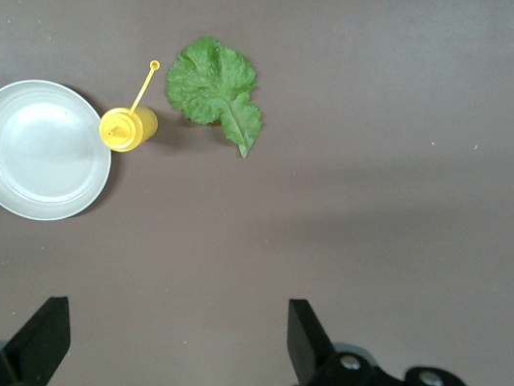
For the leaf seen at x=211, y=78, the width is 141 mm.
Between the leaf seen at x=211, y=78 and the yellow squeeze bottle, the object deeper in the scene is the leaf.
